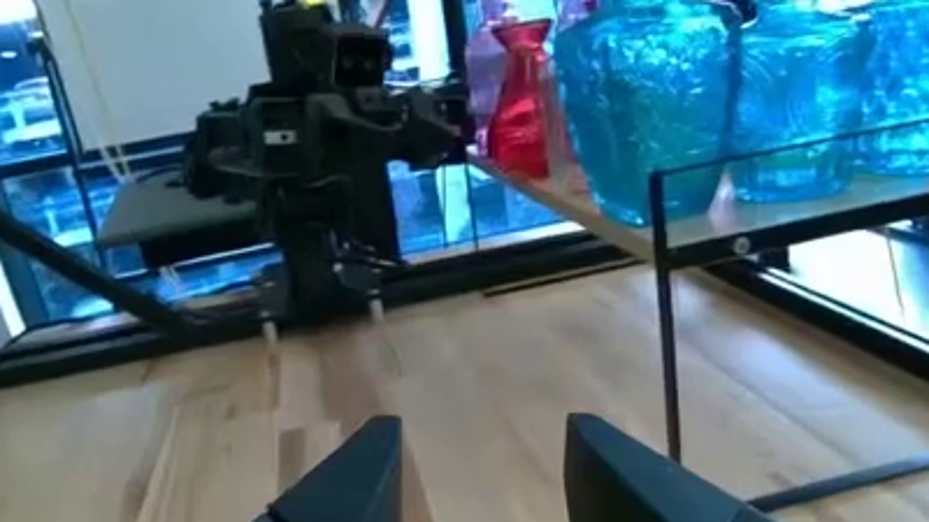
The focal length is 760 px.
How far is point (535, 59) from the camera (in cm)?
50.6
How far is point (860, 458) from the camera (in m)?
0.405
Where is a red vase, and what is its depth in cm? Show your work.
Location: (519, 126)
Endpoints: (517, 175), (520, 24)
Apparent size = sqrt((520 - 517)^2 + (175 - 24)^2) = 151 px
Real size ≈ 10.1 cm
Depth = focal length * real size / apparent size = 760 * 10.1 / 151 = 50.8 cm
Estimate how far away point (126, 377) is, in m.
0.709
